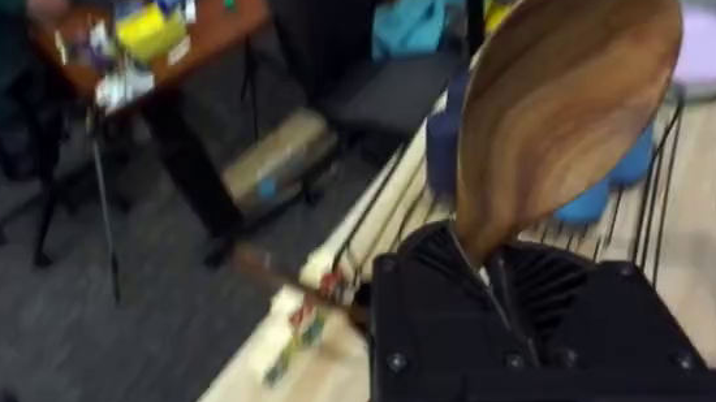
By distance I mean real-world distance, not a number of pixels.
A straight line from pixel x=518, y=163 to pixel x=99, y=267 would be 2.2 m long.
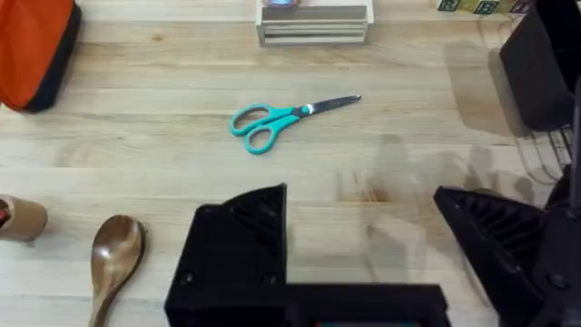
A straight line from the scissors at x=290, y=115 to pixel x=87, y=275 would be 0.4 m long.
